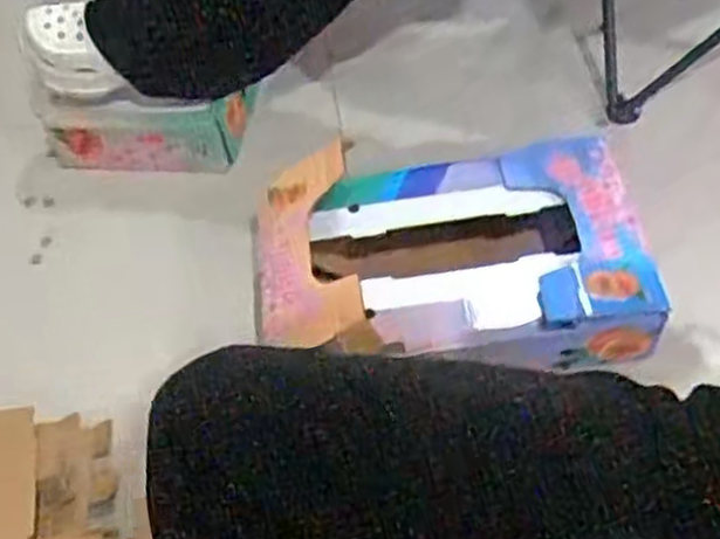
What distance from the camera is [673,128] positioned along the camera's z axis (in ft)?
3.894

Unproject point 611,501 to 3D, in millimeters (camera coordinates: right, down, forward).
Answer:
(152, 140, 512)

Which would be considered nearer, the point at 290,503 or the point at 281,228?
the point at 290,503

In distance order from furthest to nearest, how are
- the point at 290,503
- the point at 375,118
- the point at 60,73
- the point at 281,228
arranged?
1. the point at 375,118
2. the point at 60,73
3. the point at 281,228
4. the point at 290,503

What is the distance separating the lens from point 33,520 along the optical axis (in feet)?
2.634

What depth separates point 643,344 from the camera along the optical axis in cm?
91.3

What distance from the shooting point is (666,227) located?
1.136 metres

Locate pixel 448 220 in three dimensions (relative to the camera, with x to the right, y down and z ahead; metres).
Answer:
(0.101, -0.056, 0.969)

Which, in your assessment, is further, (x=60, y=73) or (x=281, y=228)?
(x=60, y=73)

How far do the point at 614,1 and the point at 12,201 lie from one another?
0.879m

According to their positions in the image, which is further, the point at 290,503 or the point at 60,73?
the point at 60,73

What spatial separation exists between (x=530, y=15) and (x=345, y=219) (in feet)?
1.747

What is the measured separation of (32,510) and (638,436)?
0.580m

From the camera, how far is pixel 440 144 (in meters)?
1.218

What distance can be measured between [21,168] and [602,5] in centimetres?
83.7

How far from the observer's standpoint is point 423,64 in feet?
4.128

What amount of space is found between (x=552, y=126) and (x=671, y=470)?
2.875ft

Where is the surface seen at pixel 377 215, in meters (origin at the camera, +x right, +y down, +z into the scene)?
(0.020, -0.060, 0.960)

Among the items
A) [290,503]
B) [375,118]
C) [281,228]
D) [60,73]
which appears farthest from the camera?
[375,118]

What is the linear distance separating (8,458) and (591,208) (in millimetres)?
660

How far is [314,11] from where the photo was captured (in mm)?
1246

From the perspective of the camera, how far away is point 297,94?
3.907 ft

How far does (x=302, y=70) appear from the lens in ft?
4.243
